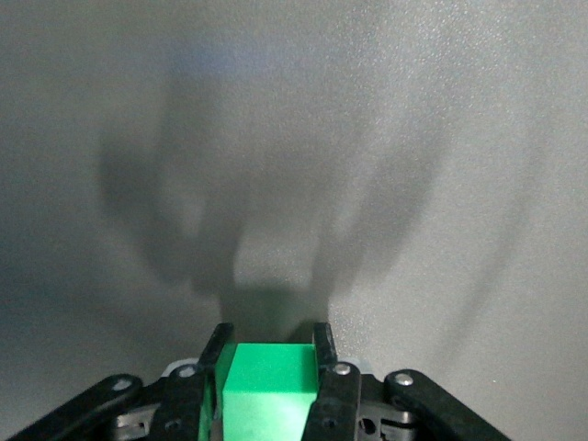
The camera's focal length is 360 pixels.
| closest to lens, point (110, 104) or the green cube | the green cube |
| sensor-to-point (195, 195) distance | 156 mm |
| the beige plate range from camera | not visible |
